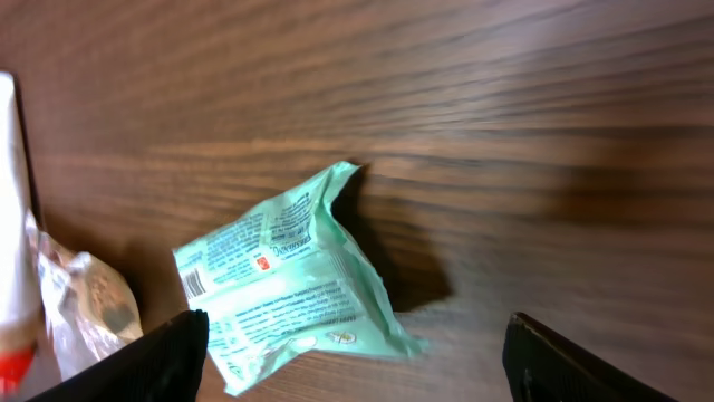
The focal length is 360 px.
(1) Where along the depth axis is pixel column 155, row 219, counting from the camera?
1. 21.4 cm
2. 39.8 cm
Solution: 1.
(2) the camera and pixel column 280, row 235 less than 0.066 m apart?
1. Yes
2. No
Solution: 2.
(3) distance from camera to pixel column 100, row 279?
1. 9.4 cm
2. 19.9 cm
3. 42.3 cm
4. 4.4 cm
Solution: 2.
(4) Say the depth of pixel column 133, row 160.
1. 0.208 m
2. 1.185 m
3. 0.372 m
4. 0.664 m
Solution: 1.
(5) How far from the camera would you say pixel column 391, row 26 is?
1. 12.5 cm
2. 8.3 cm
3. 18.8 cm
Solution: 1.
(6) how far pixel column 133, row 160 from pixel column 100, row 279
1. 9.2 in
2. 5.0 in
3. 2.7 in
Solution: 3.
